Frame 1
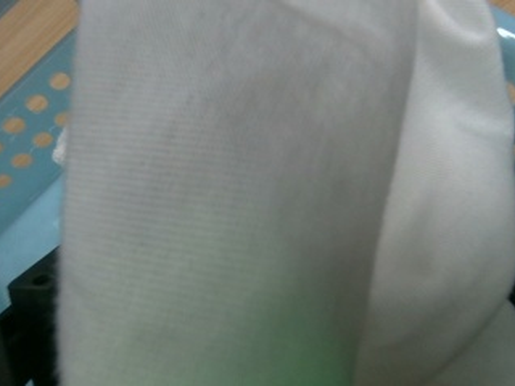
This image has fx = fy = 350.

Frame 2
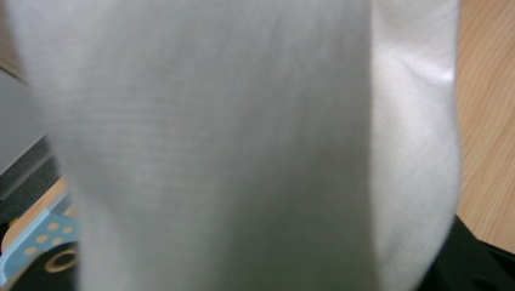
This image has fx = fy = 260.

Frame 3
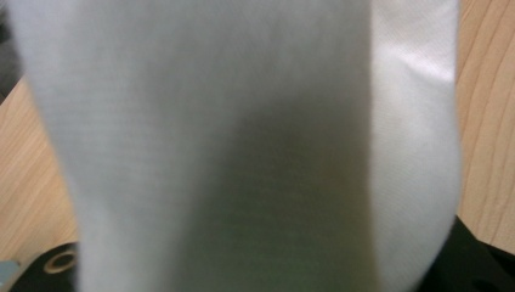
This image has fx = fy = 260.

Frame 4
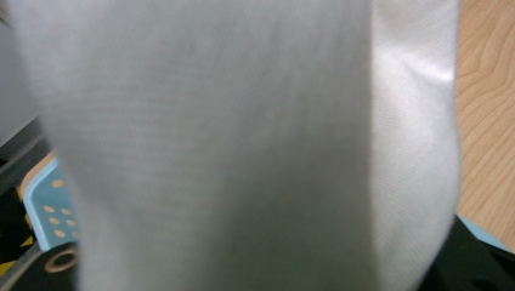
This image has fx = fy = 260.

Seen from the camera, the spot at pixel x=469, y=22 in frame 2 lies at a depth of 31.4 centimeters.
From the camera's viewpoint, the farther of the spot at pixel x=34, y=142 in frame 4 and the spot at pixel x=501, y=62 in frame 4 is the spot at pixel x=34, y=142 in frame 4.
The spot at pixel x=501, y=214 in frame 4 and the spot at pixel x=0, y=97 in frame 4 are 163.1 centimeters apart.
